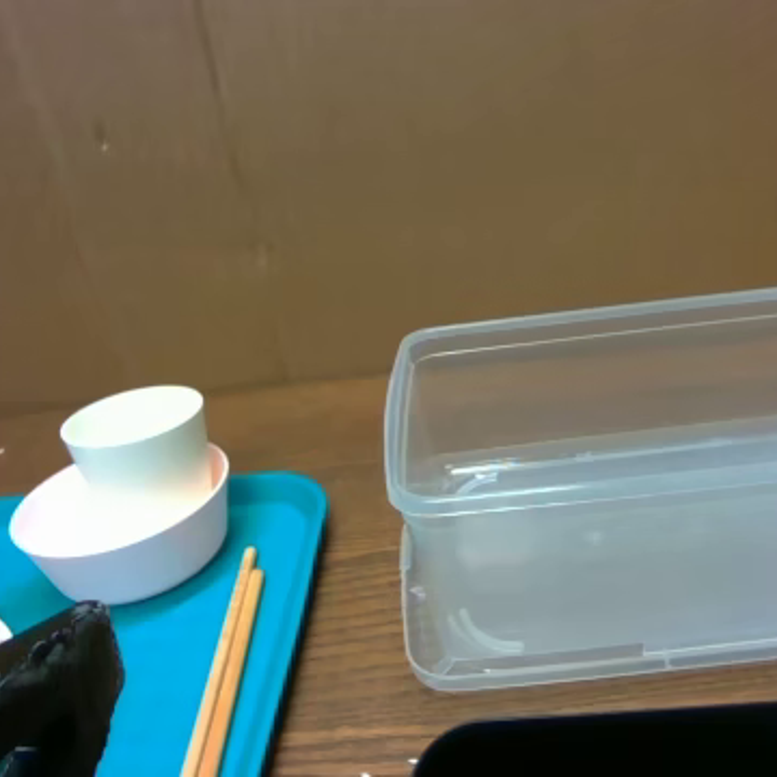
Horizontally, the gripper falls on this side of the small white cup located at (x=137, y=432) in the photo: right
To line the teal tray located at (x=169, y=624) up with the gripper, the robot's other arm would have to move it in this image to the right.
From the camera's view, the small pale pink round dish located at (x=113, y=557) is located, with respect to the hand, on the left.
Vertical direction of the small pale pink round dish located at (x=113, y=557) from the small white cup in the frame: down
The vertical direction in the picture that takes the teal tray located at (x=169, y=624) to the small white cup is up.
